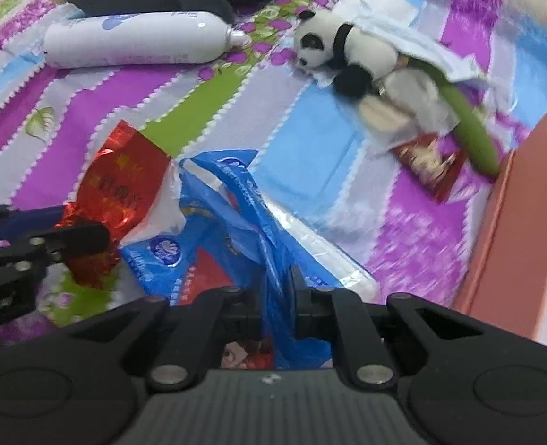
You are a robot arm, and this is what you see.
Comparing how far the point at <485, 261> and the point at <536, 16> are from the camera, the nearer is the point at <485, 261>.
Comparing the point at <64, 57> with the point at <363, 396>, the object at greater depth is the point at <64, 57>.
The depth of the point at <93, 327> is seven centimetres.
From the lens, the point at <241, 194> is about fifteen centimetres away.
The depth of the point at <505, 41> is forty centimetres.
